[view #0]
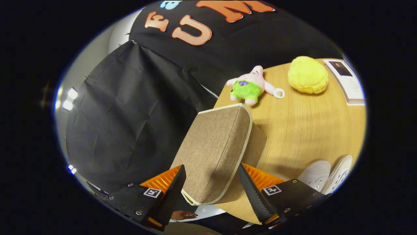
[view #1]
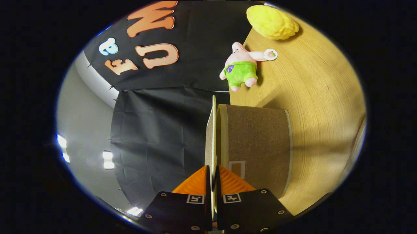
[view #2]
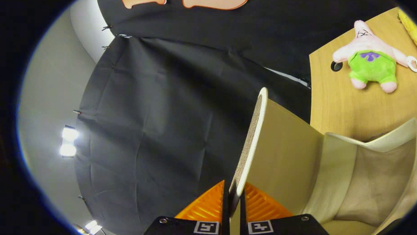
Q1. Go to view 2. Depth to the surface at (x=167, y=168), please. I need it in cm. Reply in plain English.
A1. Its depth is about 70.5cm.

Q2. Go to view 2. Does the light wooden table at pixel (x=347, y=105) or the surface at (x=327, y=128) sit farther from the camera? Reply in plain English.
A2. The surface at (x=327, y=128).

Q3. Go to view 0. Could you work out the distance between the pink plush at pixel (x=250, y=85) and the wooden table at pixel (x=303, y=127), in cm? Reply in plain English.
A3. ~28.5cm

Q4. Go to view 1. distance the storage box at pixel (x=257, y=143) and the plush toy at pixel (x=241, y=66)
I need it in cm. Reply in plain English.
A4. My estimate is 29.5cm.

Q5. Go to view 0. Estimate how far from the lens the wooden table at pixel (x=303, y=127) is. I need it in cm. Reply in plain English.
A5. Estimated at 23.5cm.

